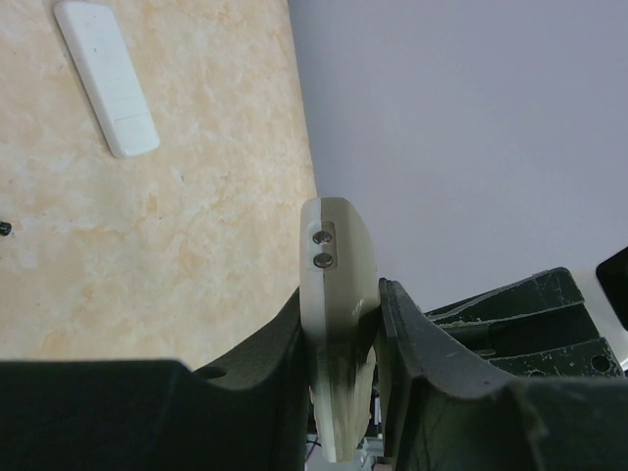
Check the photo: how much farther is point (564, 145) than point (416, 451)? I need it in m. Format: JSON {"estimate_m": 0.63}
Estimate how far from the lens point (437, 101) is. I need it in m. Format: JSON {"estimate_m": 0.78}
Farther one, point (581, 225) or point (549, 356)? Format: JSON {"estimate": "point (581, 225)"}
